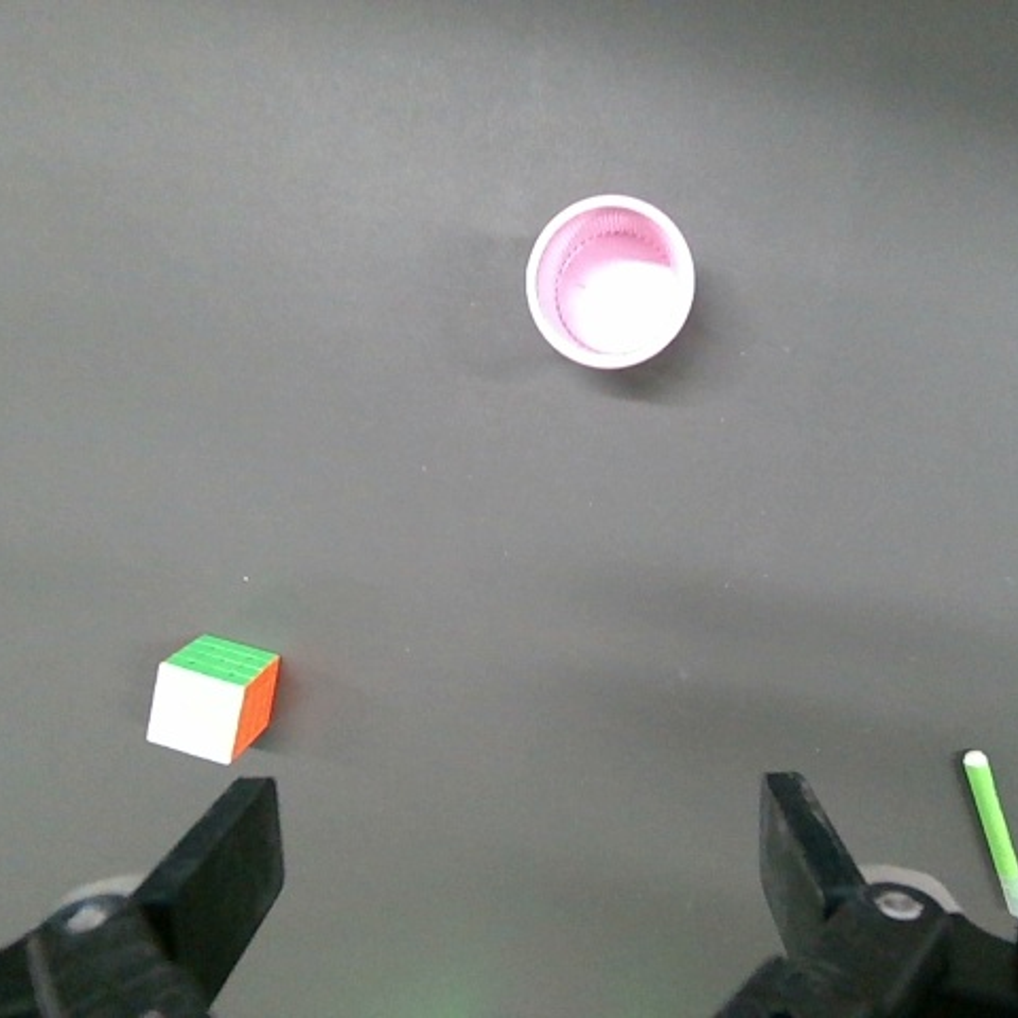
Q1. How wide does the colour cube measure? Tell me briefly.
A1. The width of the colour cube is 8.1 cm.

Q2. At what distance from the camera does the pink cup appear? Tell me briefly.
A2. The pink cup appears at a camera distance of 52.7 cm.

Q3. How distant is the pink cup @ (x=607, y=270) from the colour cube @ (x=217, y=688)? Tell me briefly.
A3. Between the colour cube @ (x=217, y=688) and the pink cup @ (x=607, y=270), the distance is 37.8 cm.

